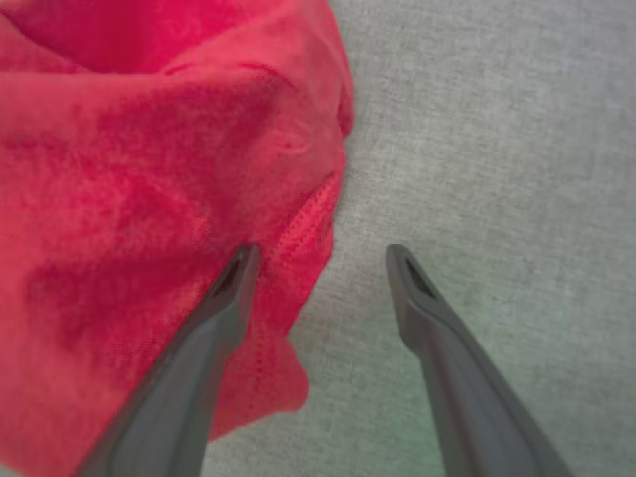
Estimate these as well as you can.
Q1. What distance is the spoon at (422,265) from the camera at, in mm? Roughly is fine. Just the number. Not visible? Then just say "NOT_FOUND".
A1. NOT_FOUND

Q2. I need to know if point (513,145) is closer than 63 millimetres to the camera. True or false?
A2. False.

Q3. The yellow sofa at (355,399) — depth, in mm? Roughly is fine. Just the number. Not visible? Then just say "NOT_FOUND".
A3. NOT_FOUND

Q4. Distance from camera: which is greater, point (454,358) or point (496,148)?
A4. point (496,148)

